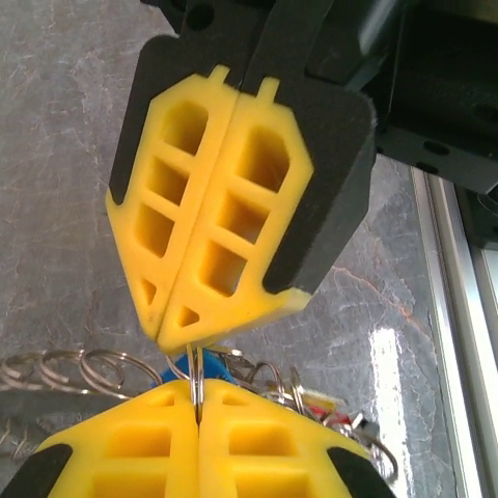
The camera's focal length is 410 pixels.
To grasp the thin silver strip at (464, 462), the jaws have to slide right.
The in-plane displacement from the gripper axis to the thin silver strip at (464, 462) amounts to 14.2 cm right and 12.3 cm down.
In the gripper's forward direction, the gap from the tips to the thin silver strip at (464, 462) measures 7.7 cm.
